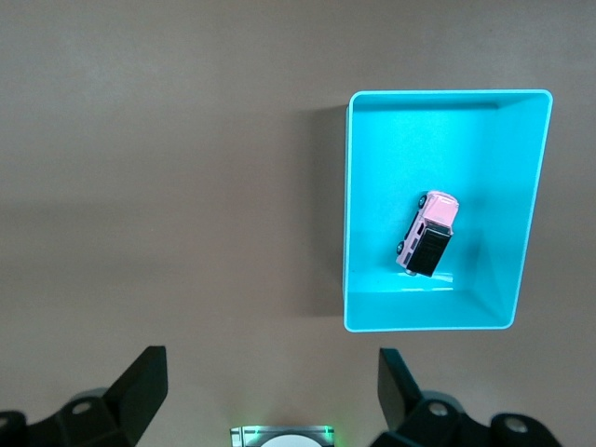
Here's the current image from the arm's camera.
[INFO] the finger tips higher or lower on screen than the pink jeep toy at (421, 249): lower
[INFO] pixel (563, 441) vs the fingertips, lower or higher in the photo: lower
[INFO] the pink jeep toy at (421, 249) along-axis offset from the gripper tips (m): 0.325
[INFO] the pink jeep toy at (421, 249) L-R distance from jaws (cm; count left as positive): -17.9
